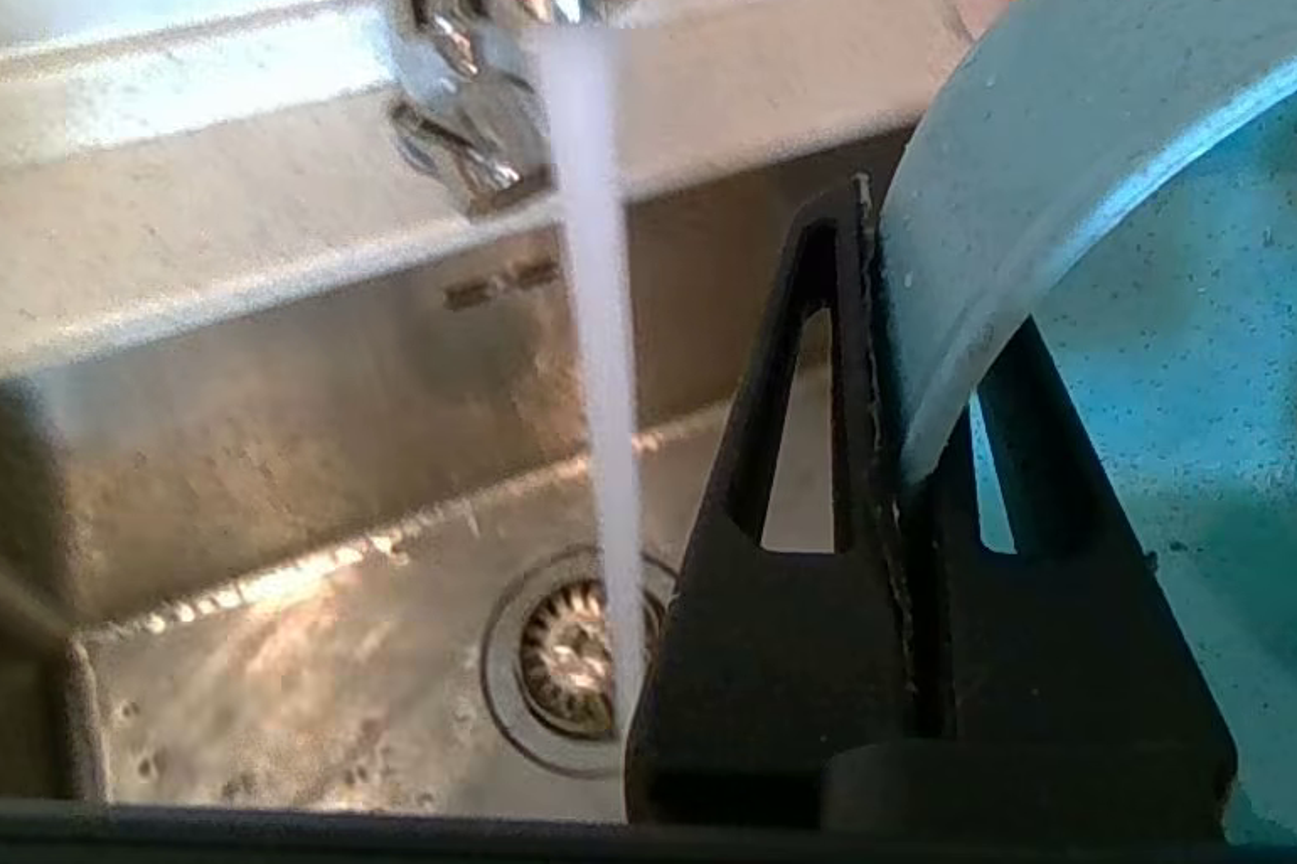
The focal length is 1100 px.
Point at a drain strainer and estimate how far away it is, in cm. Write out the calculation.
Location: (544, 642)
Endpoints: (536, 566), (559, 772)
Span in pixels = √((559 − 536)² + (772 − 566)²) = 207 px
Actual span ≈ 10.2 cm
Depth = focal length × actual span ÷ span in pixels = 1100 × 10.2 ÷ 207 = 54.2 cm
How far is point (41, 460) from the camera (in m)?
0.431
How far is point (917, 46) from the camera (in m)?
0.550
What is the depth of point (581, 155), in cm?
21.3
